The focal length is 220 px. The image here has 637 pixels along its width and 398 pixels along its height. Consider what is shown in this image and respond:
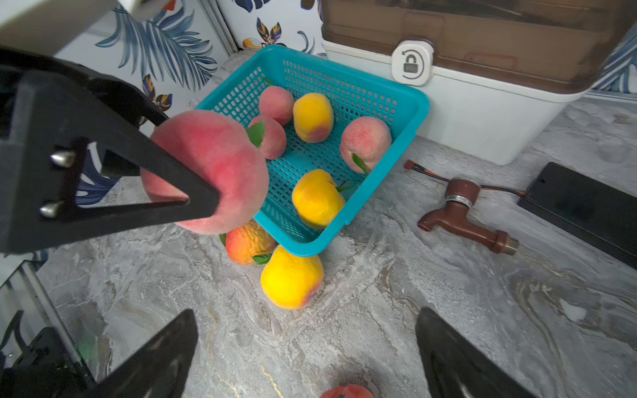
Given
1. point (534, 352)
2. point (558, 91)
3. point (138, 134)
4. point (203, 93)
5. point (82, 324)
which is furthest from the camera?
point (203, 93)

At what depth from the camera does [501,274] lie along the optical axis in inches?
10.82

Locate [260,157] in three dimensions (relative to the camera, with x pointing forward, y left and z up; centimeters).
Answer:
(15.6, 3.4, 2.5)

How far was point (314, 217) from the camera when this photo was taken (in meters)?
0.30

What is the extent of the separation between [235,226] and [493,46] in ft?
0.99

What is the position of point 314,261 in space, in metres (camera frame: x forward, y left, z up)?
(0.284, -0.008, -0.079)

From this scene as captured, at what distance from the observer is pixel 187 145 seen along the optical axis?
0.12 meters

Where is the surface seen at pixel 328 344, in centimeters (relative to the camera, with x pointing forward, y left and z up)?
(28.6, -2.6, -17.9)

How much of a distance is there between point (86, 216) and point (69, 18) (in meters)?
0.08

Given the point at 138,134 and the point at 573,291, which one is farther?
the point at 573,291

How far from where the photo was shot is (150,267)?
0.41 m

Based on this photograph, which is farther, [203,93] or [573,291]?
[203,93]

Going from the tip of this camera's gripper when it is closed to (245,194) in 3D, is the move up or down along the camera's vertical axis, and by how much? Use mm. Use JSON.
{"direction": "up", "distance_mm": 51}

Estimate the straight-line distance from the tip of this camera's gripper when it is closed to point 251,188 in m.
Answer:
0.09

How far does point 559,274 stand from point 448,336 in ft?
1.02

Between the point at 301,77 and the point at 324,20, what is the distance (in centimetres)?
10.8

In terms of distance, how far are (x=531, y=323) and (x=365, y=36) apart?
384mm

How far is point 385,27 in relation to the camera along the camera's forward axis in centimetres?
28.7

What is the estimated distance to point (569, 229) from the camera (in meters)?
0.27

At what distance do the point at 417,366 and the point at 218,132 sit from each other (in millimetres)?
308

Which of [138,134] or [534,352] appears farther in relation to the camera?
[534,352]

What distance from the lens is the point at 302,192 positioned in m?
0.32

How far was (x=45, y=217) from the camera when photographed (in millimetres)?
89

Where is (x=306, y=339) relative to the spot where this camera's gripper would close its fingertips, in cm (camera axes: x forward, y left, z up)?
(19.9, 0.4, -12.8)

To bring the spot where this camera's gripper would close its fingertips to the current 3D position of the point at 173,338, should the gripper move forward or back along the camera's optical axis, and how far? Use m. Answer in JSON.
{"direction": "back", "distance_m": 0.017}

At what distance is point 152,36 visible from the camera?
0.56m

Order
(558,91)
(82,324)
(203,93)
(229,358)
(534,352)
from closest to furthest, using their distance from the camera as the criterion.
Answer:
(558,91) → (534,352) → (229,358) → (82,324) → (203,93)
